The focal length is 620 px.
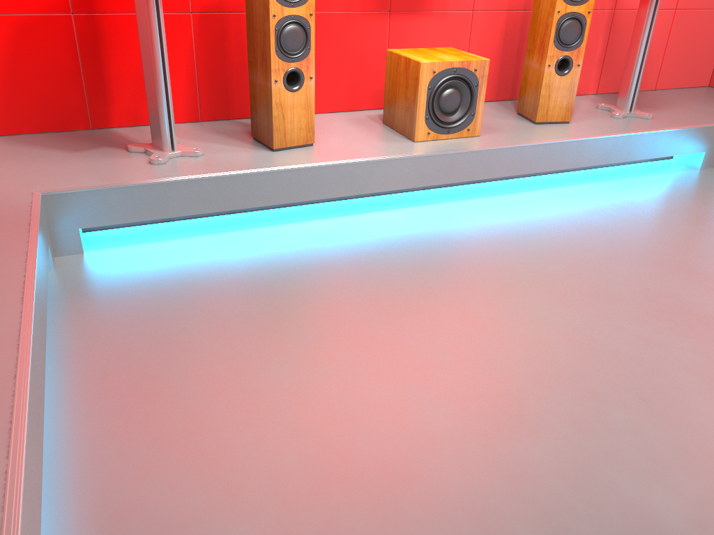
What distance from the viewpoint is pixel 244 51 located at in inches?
117

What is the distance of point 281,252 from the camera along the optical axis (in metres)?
2.38

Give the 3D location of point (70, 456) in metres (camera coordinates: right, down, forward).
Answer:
(-0.66, 0.44, 1.42)

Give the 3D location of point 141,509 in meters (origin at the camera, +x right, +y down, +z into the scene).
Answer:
(-0.45, 0.51, 1.30)

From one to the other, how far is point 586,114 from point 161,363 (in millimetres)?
2754

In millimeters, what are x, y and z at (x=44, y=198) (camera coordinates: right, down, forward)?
(-1096, -244, 2172)

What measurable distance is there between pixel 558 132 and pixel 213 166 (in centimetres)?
173

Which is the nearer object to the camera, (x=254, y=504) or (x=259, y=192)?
(x=254, y=504)

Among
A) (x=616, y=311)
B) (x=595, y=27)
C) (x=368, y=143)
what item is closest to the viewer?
(x=616, y=311)

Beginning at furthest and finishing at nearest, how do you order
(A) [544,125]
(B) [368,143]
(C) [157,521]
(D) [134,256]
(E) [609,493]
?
(A) [544,125], (B) [368,143], (D) [134,256], (E) [609,493], (C) [157,521]

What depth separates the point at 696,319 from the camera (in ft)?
6.72

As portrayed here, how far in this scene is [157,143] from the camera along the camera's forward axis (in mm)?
2568

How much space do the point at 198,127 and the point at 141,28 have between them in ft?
2.12

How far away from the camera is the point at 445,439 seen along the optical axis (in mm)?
1516

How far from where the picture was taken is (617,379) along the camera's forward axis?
175 cm

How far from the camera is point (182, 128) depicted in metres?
2.94

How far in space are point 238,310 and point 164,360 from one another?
1.05ft

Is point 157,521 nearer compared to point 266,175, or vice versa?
point 157,521

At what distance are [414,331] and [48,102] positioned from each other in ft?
6.52

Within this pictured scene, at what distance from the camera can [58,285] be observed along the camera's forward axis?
6.88ft

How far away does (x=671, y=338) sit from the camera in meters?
1.94

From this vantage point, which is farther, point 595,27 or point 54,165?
point 595,27

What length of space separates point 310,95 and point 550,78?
4.22 feet
